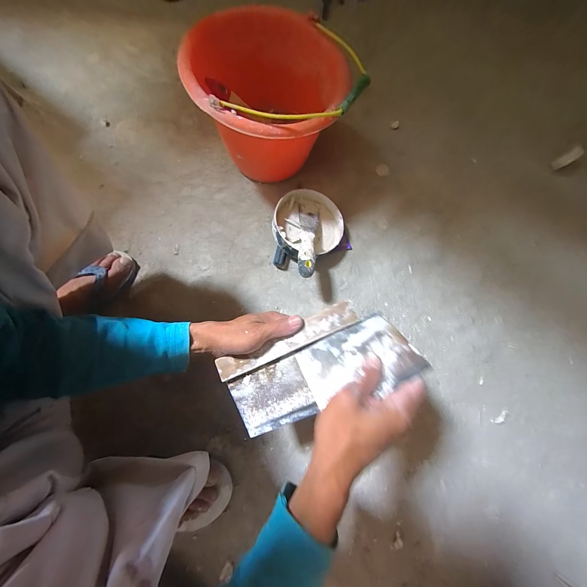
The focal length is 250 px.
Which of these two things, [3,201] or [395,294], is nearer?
[3,201]

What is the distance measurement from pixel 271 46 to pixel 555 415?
908 mm

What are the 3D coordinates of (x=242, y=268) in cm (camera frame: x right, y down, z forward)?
(-11.0, -5.4, 54.0)

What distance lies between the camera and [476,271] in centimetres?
55.1

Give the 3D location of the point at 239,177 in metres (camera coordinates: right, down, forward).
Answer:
(-0.129, -0.276, 0.595)

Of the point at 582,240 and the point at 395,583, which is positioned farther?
the point at 582,240

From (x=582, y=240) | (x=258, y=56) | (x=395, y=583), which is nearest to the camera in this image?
(x=395, y=583)

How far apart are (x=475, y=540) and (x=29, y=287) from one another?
78.0 centimetres

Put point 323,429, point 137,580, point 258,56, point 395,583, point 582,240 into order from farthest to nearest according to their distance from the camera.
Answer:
point 582,240, point 258,56, point 395,583, point 323,429, point 137,580

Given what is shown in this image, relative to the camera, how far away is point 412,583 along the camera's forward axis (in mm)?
409

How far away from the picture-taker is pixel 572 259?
57.0 centimetres

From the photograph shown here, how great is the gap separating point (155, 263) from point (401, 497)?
656 millimetres

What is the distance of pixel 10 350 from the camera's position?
272mm

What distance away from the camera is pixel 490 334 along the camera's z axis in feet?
1.69

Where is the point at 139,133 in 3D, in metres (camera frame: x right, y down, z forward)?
(-0.378, -0.391, 0.611)

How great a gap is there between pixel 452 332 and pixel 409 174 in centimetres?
39.1

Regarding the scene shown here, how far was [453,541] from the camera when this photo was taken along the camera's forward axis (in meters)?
0.43

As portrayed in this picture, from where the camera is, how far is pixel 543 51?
74.7cm

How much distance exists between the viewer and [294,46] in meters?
0.48

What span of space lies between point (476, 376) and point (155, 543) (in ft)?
1.83

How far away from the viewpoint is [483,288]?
538 millimetres

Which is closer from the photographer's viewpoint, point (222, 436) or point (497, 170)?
point (222, 436)

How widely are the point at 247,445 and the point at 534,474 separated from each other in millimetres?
538
